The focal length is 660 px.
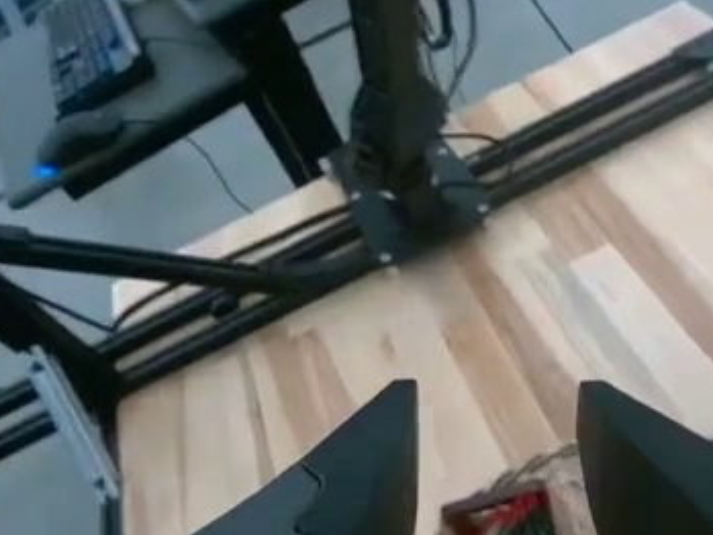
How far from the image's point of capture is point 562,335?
1.764 ft

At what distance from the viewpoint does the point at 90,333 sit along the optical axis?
2.509 feet

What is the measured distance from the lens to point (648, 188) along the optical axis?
0.602m

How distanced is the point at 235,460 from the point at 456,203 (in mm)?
312

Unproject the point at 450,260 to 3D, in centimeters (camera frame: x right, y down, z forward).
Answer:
(9.3, -0.7, 64.1)

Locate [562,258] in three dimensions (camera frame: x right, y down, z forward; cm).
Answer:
(18.9, -0.8, 58.9)

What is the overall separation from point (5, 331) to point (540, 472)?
0.462m

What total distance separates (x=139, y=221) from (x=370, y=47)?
6.820 feet

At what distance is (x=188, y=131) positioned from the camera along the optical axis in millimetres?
933

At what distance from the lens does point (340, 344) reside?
62.5 centimetres

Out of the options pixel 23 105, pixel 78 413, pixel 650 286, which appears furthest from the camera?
pixel 23 105

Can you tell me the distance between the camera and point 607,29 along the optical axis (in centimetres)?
213.6

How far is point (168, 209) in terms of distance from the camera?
241.3cm

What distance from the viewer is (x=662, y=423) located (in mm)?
83

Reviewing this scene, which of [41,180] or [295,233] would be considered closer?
[295,233]

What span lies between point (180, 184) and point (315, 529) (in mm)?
2509

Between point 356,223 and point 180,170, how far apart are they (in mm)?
1944

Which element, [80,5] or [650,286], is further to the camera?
[80,5]

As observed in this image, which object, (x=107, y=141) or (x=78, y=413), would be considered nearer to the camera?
(x=78, y=413)

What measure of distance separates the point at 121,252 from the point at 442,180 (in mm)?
302

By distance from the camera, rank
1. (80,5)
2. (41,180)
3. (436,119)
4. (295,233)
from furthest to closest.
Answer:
(80,5)
(41,180)
(295,233)
(436,119)

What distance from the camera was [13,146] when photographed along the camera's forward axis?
981 mm

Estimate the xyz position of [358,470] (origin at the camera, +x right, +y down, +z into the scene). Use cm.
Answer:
(0.0, 2.3, 7.3)
